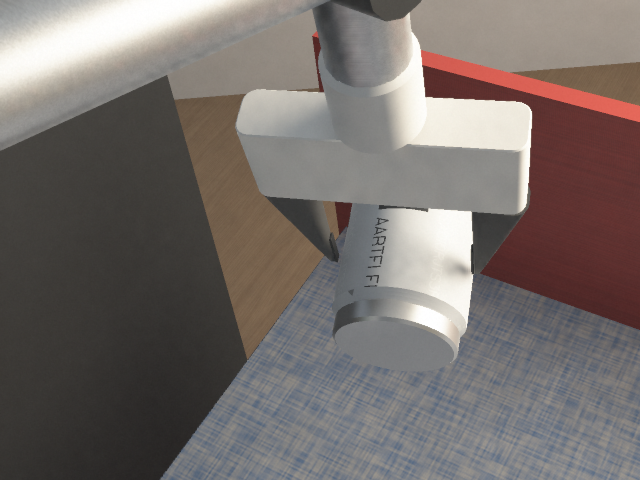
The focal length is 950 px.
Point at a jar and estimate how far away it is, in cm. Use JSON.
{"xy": [403, 286], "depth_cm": 56.3}
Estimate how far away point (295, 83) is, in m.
2.66
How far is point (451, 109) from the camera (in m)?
0.47
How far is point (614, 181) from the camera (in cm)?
85.8
